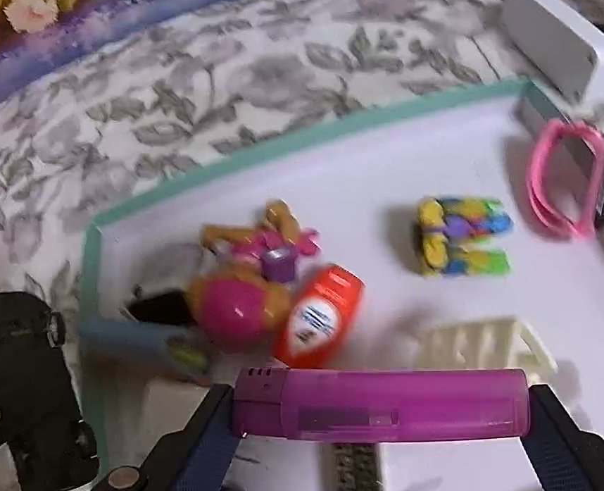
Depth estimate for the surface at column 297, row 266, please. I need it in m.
0.229 metres
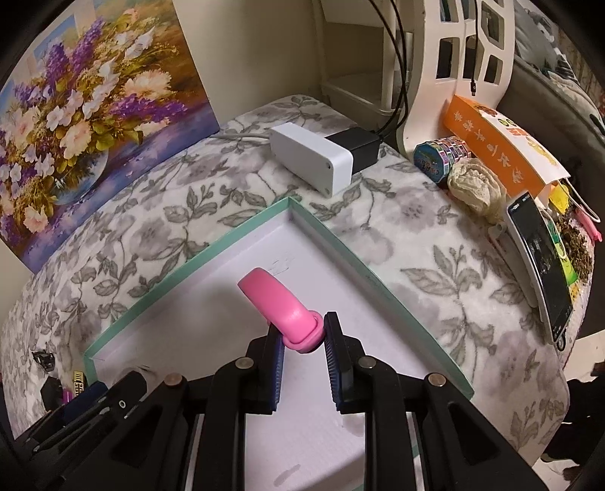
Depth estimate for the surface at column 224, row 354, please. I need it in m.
0.175 metres
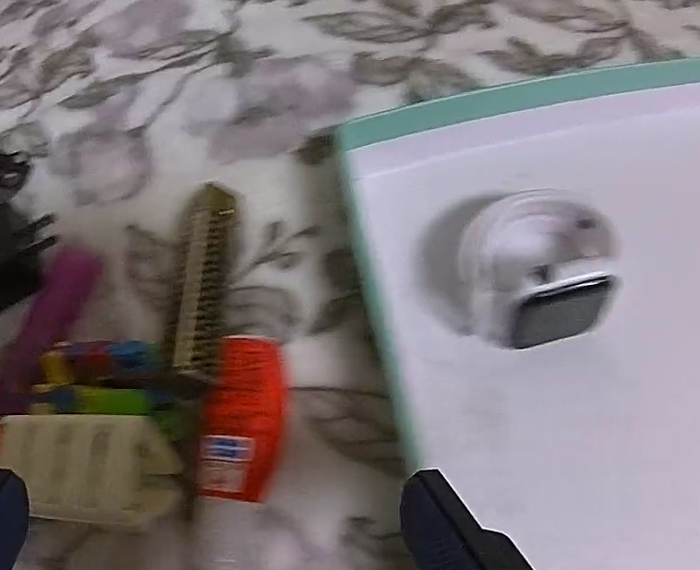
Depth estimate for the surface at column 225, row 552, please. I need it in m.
0.160 metres
